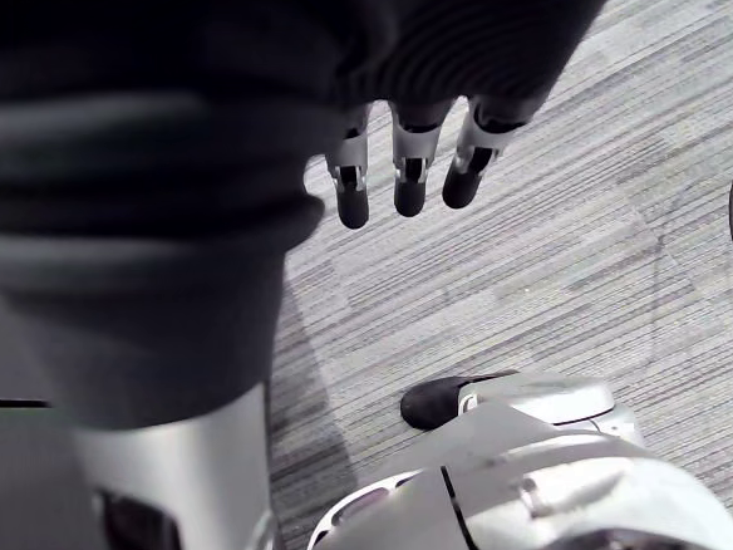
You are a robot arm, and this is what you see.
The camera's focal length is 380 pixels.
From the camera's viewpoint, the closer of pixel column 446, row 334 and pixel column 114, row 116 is pixel column 114, row 116.
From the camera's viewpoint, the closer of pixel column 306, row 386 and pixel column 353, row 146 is pixel column 353, row 146.
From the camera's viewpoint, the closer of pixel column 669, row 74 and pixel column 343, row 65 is pixel column 343, row 65.
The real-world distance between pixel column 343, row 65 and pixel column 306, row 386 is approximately 0.671 metres.
